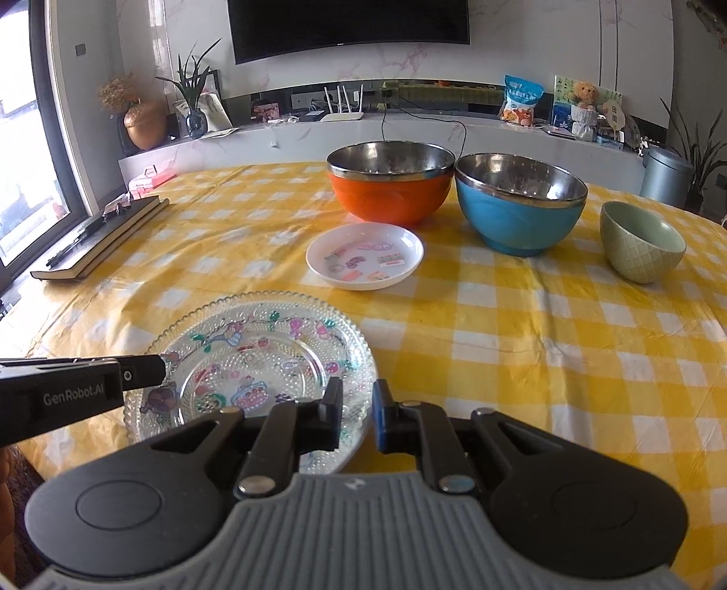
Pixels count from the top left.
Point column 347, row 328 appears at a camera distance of 176 mm.
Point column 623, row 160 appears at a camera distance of 1052 mm.
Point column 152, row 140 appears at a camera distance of 1636 mm.
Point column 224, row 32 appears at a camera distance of 1258 mm.
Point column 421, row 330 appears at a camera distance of 212 mm.
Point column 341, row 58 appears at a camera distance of 1316 mm.
